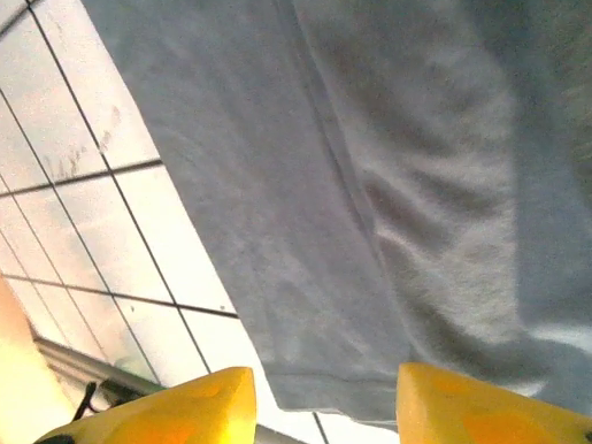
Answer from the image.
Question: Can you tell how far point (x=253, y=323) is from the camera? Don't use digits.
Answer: Twenty-six centimetres.

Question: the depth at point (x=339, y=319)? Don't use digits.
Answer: Twenty-one centimetres.

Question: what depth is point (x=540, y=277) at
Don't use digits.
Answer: Fourteen centimetres.

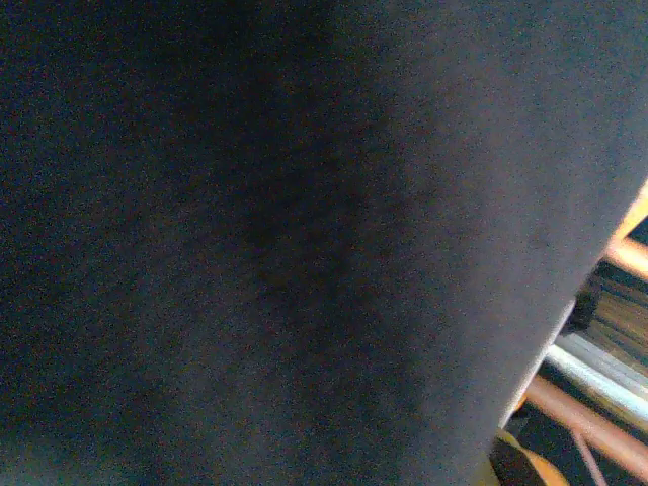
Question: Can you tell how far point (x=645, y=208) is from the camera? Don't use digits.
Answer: Thirty-nine centimetres.

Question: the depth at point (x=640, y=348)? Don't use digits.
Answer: Fifty-five centimetres.

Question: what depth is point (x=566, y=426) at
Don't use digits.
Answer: Sixty-one centimetres.

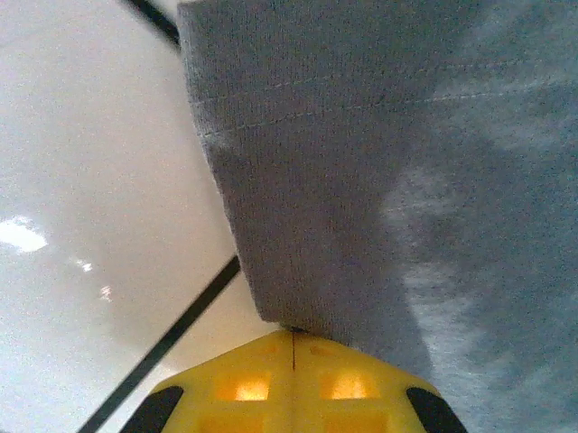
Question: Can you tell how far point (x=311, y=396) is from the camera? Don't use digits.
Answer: Six centimetres.

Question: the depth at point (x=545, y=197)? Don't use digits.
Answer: Nine centimetres.

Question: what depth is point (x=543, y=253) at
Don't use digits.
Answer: Ten centimetres.

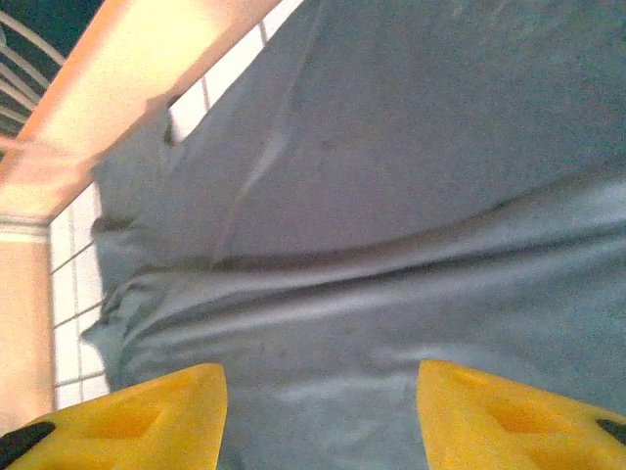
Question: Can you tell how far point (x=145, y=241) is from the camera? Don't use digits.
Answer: Fifty centimetres.

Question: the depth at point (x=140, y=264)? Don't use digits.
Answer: Fifty-one centimetres.

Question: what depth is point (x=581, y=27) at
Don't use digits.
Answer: Twenty-two centimetres.

